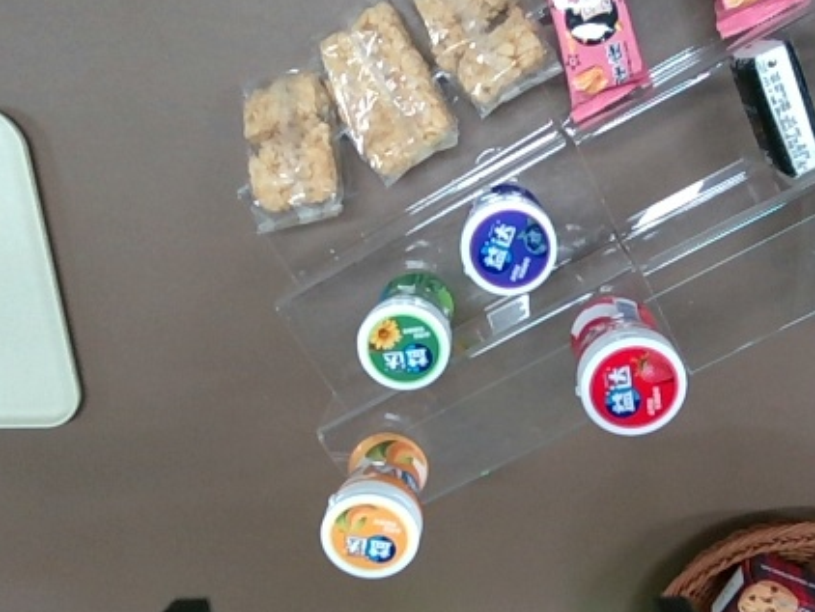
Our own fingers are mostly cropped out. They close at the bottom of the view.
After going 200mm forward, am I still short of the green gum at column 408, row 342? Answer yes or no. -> yes
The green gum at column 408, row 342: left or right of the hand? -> left
